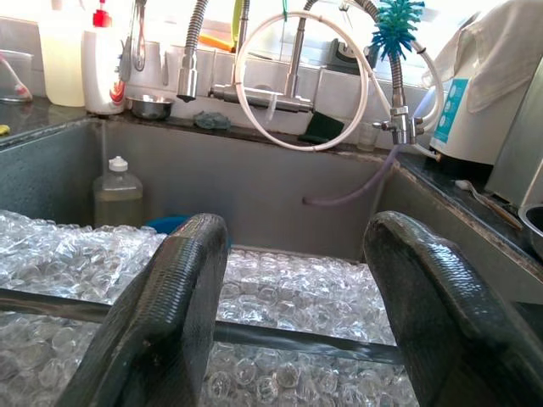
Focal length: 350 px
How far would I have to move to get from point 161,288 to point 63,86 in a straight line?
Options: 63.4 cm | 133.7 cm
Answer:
63.4 cm
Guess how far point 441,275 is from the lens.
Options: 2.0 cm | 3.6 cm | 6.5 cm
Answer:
6.5 cm
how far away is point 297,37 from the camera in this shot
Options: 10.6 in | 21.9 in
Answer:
21.9 in
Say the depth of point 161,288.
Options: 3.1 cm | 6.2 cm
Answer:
6.2 cm
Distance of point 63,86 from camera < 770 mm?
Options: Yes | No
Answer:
Yes
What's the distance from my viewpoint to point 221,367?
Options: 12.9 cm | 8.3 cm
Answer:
12.9 cm
